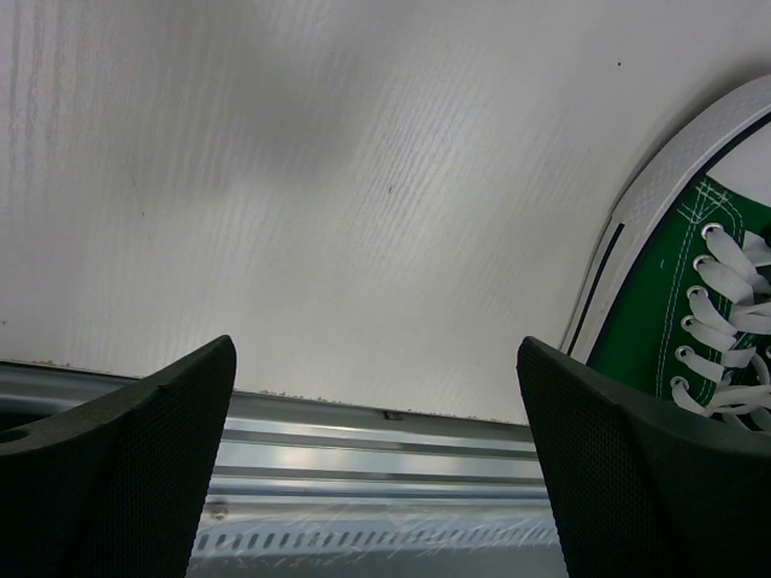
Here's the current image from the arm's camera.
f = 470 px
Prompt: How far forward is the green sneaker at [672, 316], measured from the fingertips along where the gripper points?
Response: approx. 0.067 meters

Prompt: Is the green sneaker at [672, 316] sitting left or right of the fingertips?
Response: right

